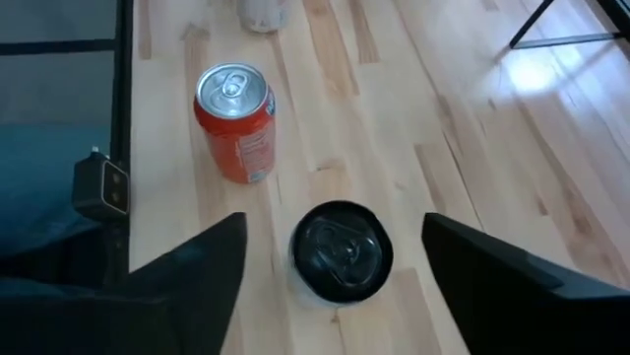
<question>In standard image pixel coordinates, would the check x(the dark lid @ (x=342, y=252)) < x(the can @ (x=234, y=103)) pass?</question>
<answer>no</answer>
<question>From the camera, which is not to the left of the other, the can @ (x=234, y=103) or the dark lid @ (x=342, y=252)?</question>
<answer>the dark lid</answer>
